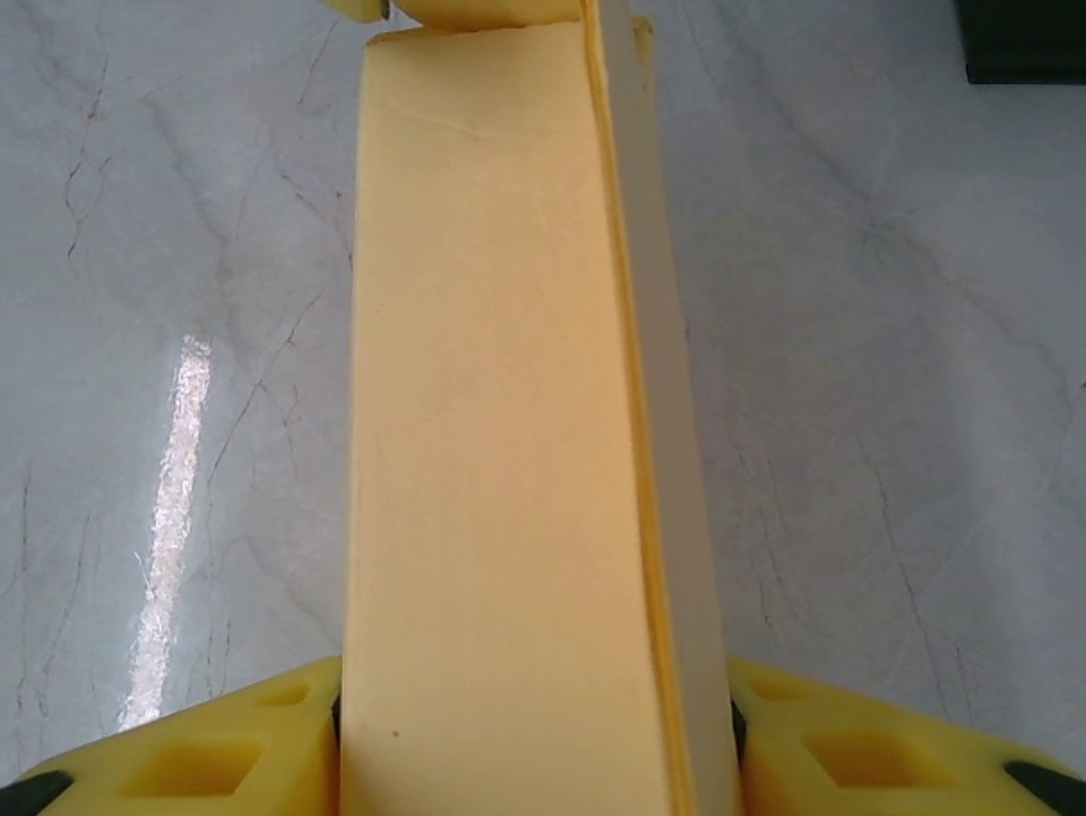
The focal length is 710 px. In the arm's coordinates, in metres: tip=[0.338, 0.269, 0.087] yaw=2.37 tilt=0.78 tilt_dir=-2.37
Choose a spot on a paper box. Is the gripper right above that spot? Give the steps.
Paper box: pixel (495, 451)
Going straight down, the gripper lands at: (531, 698)
Offset right in the picture ≈ -0.004 m
Offset up in the picture ≈ 0.027 m
Picture right, in the arm's axes = (cos(yaw), sin(yaw)) = (cos(2.37), sin(2.37)) = (-0.717, 0.697)
Picture up, in the arm's axes = (-sin(yaw), cos(yaw)) = (-0.697, -0.717)
Move = offset right × picture right + offset up × picture up = -0.004 × (-0.717, 0.697) + 0.027 × (-0.697, -0.717) = (-0.016, -0.022) m
Goal = tip + move = (0.338, 0.269) + (-0.016, -0.022) = (0.322, 0.247) m
Length of the move = √((-0.016)² + (-0.022)²) = 0.027 m
Lined up (within 0.02 m)? 0.027 ≥ 0.02, so no
